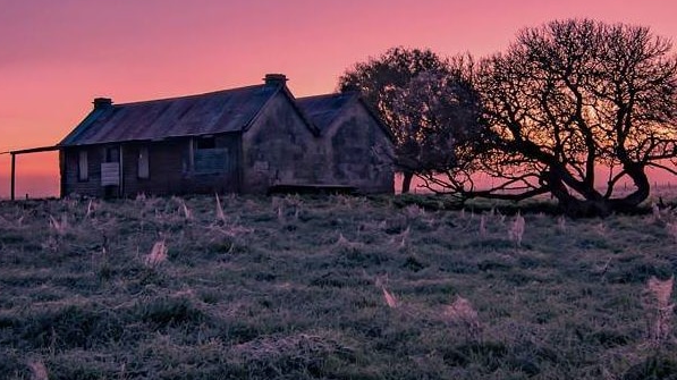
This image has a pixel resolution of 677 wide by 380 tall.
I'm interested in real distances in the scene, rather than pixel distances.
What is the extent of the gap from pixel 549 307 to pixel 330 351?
389cm

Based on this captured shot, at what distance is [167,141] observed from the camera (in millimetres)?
36043

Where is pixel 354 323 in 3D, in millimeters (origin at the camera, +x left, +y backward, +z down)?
(-188, -8729, 1618)

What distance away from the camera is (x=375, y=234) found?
18.3 metres

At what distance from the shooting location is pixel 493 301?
34.0ft

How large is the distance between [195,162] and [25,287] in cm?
2419

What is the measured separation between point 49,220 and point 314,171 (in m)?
18.3

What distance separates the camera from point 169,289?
33.4 feet

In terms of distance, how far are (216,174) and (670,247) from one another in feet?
74.8

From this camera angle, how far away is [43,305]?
8.89m

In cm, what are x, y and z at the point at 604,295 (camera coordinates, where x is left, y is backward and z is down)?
(-394, -1089, 156)

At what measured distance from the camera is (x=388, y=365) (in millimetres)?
7091

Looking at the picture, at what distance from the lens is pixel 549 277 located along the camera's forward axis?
495 inches

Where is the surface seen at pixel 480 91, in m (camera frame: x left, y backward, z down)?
(-5.56, -28.50, -3.88)

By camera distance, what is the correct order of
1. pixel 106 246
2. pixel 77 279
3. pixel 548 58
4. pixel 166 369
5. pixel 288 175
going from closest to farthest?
pixel 166 369, pixel 77 279, pixel 106 246, pixel 548 58, pixel 288 175

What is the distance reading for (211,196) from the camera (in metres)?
31.8

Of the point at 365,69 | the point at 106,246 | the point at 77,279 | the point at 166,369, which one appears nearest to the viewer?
the point at 166,369

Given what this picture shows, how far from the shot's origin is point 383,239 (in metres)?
17.2

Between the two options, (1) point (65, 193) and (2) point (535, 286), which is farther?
(1) point (65, 193)

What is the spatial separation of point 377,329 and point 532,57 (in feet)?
69.8

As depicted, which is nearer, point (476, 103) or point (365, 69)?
point (476, 103)

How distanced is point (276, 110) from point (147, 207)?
12.1 m

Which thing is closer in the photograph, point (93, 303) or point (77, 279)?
point (93, 303)
